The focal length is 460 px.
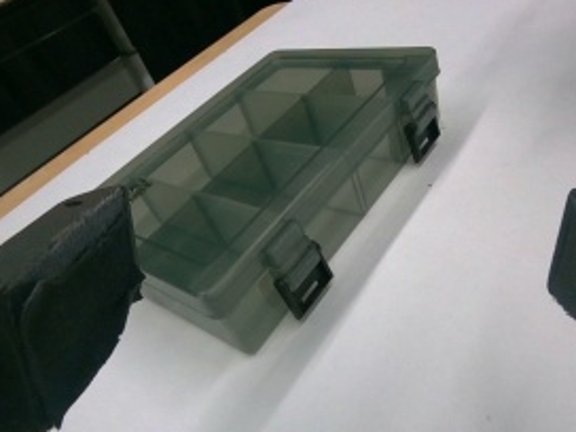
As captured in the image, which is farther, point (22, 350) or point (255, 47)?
point (255, 47)

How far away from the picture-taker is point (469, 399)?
15.5cm

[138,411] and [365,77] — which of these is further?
[365,77]

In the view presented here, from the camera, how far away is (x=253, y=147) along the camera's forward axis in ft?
0.85

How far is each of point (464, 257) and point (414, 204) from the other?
4.7 centimetres

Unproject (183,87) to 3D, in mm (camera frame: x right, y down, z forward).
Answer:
(-110, -135, 491)

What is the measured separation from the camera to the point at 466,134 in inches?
10.67

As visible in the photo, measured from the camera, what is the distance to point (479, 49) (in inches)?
13.66

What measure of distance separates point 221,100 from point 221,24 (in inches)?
81.26

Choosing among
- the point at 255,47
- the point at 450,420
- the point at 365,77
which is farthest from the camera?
the point at 255,47

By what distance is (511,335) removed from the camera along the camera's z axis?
0.548ft

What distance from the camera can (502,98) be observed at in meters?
0.29

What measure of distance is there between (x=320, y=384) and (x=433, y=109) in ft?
0.53

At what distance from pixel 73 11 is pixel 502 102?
5.819 feet

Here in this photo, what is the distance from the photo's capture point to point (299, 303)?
19.7 centimetres

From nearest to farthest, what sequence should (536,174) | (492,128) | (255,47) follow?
(536,174) < (492,128) < (255,47)

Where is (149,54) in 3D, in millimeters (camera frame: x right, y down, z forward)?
(-556, -653, 1884)

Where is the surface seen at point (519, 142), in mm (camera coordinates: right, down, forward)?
(129, -41, 249)

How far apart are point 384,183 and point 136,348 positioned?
154 mm

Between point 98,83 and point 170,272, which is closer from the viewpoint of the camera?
point 170,272

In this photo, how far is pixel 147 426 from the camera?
0.627 ft

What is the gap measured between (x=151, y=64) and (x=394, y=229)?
1884mm

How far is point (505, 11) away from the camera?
38.5cm
